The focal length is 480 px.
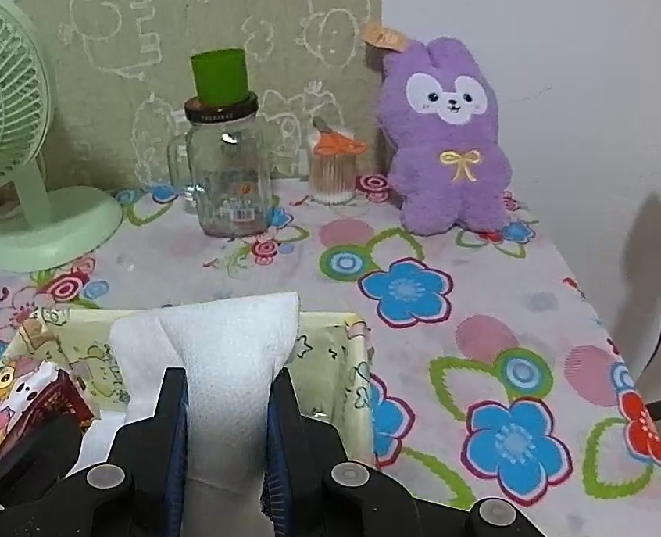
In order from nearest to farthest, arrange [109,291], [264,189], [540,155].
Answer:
[109,291], [264,189], [540,155]

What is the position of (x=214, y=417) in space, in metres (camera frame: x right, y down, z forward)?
(-0.026, 0.035, 0.106)

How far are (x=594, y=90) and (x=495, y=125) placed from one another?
222 millimetres

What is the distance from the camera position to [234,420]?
107mm

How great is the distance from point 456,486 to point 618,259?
64.5 centimetres

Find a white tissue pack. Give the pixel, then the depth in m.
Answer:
(220, 351), 0.115 m

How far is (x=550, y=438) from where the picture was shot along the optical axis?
0.29 metres

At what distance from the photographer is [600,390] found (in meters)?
0.33

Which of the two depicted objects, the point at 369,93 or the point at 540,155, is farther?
the point at 540,155

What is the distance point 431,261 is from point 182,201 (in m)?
0.30

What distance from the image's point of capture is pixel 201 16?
48.6 centimetres

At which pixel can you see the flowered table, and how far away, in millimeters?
[501,351], 363 millimeters

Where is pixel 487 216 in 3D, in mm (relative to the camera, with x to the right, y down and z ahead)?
(166, -53, 484)

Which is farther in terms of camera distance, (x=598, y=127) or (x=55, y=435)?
(x=598, y=127)

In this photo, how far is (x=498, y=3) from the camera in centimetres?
49.8

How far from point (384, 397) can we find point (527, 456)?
11.0cm

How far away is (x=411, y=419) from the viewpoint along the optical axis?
31.3 centimetres

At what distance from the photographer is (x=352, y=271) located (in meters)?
0.45

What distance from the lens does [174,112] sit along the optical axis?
0.55 metres
